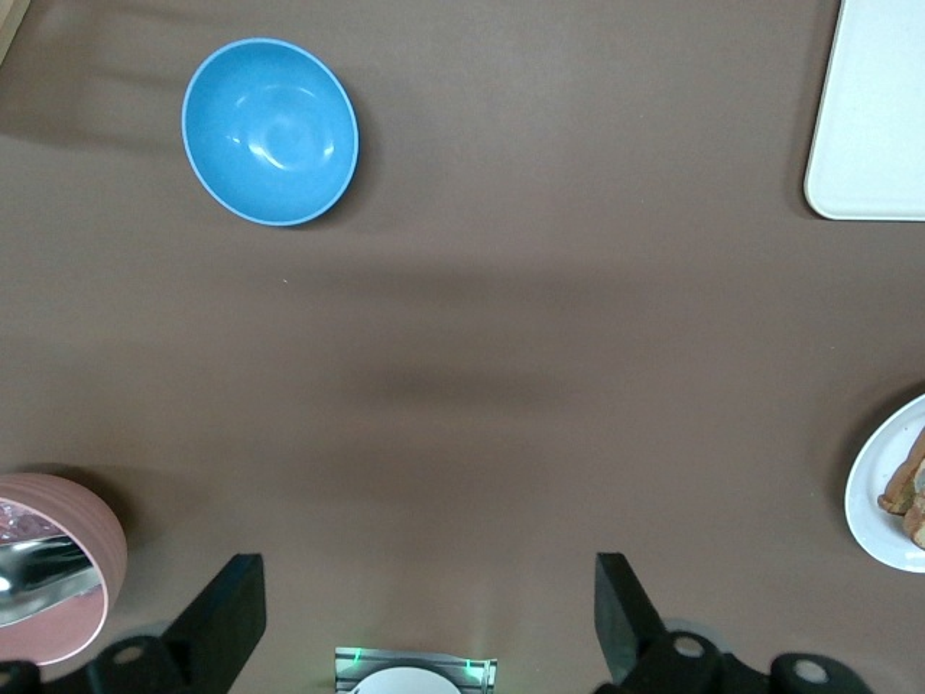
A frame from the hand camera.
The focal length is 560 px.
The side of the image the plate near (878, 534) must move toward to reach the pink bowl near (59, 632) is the left.
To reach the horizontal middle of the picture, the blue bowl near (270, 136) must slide right.
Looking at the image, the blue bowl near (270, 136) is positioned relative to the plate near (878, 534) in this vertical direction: up.
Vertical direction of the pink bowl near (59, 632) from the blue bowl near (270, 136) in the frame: down
